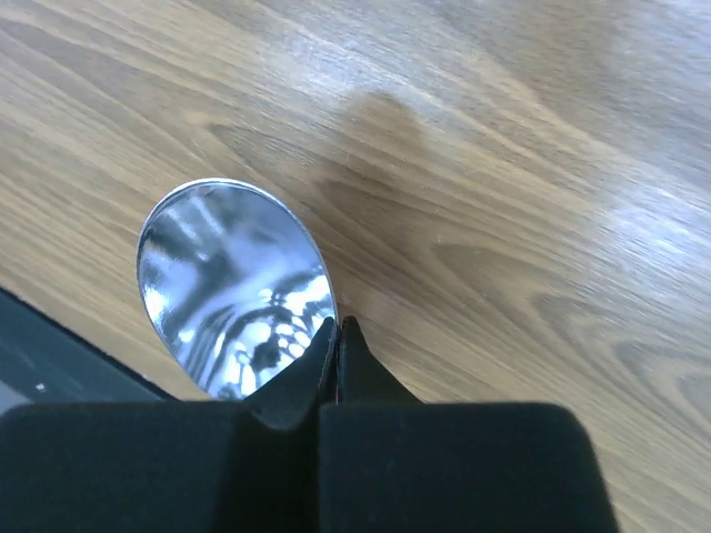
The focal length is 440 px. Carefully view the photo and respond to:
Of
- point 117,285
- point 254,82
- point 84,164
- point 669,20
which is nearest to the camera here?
point 669,20

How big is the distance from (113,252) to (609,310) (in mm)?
217

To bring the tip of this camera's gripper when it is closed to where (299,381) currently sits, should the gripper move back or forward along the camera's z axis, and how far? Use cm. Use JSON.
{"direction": "back", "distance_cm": 5.8}

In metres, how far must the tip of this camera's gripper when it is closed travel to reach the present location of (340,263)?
0.03

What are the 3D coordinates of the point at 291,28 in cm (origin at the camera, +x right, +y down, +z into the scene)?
(-1.9, -7.0, 12.5)

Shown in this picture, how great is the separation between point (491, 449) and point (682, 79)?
0.353 feet

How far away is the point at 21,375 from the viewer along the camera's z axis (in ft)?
1.13

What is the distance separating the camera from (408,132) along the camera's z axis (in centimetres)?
12.8

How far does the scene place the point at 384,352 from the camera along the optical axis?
7.04 inches

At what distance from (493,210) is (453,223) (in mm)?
13

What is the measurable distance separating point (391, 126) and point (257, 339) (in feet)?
0.29

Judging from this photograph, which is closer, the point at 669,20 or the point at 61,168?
the point at 669,20

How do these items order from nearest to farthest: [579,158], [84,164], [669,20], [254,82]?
[669,20]
[579,158]
[254,82]
[84,164]

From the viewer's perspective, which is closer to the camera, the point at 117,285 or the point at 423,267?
the point at 423,267

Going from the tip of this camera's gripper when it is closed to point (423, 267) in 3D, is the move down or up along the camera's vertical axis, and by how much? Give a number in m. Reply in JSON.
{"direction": "up", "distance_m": 0.020}

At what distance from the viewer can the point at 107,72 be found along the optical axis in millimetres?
159

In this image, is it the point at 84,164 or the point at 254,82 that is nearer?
the point at 254,82

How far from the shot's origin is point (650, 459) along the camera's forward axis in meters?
0.15

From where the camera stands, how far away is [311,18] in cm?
12.2

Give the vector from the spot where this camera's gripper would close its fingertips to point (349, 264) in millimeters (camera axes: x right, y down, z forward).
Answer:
(3, -21, 13)

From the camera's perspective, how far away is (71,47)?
160 millimetres

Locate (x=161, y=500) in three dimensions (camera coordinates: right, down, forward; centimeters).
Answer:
(-1.3, 1.6, 3.0)

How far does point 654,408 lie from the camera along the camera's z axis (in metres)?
0.14

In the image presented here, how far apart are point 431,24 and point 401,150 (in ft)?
0.11

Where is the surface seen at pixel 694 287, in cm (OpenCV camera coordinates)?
(9.3, 0.5, 12.0)

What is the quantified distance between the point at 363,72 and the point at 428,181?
0.04m

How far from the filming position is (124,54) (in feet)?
0.50
